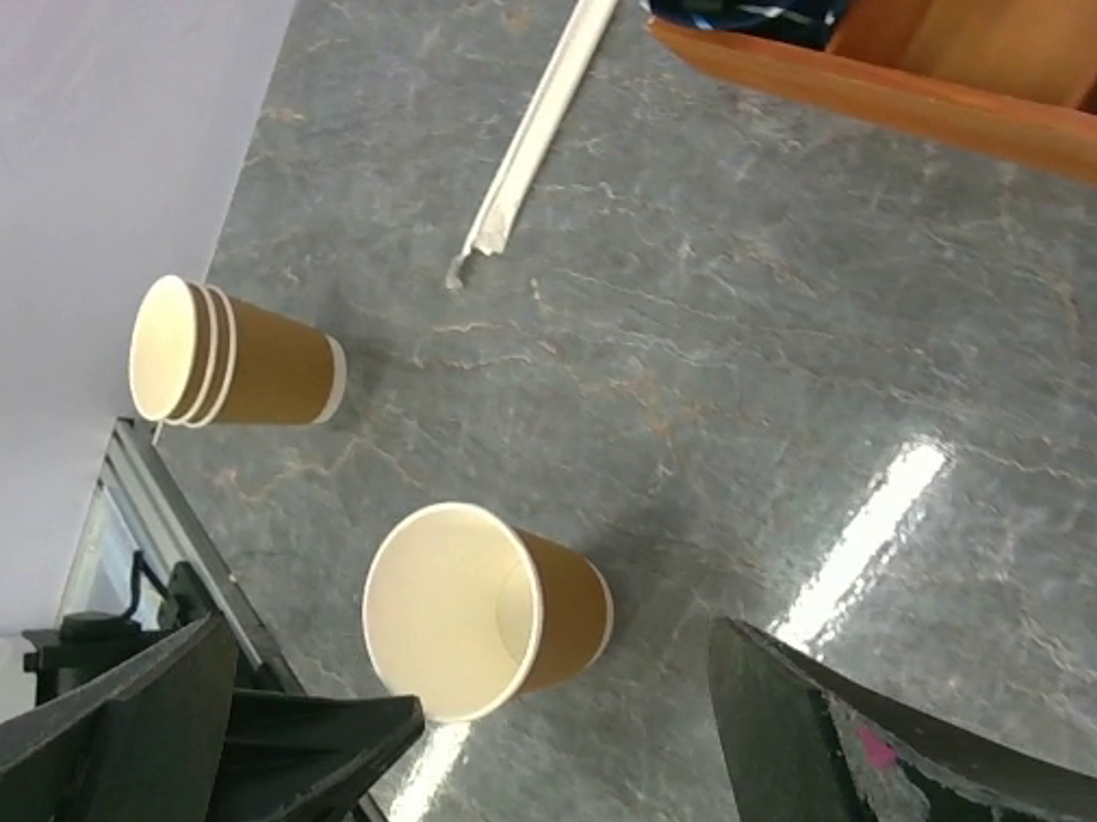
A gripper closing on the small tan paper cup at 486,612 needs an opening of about 10.4 centimeters.
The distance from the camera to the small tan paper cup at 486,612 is 39.3 centimeters.
